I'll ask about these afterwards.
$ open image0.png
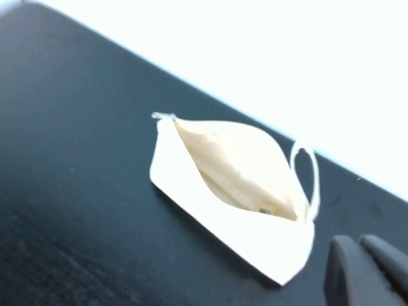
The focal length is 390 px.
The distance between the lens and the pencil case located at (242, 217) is 36.4 cm.
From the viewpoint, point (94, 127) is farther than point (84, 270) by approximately 10.9 cm.
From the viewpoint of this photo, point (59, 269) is 41.0 cm away.
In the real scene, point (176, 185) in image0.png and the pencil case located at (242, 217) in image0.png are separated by 10.3 cm, point to point.
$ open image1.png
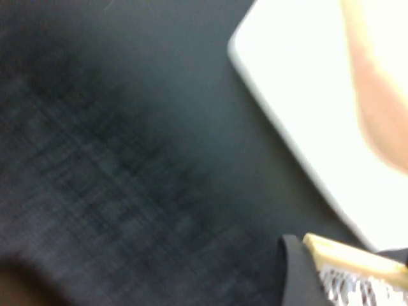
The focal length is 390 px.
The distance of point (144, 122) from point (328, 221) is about 16.1 cm.
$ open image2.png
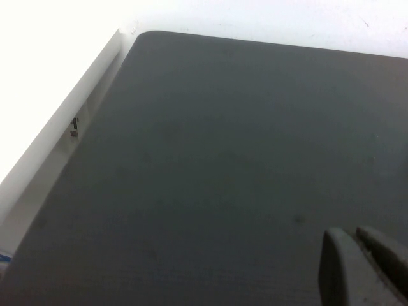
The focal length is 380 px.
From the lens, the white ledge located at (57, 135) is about 41.6 cm away.
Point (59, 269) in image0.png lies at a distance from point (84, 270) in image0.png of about 2.6 cm.
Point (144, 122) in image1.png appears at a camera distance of 29.5 cm.
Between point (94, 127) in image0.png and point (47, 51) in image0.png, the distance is 16.7 cm.
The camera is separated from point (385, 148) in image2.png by 40.2 cm.
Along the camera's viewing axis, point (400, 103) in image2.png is 47.1 cm out.
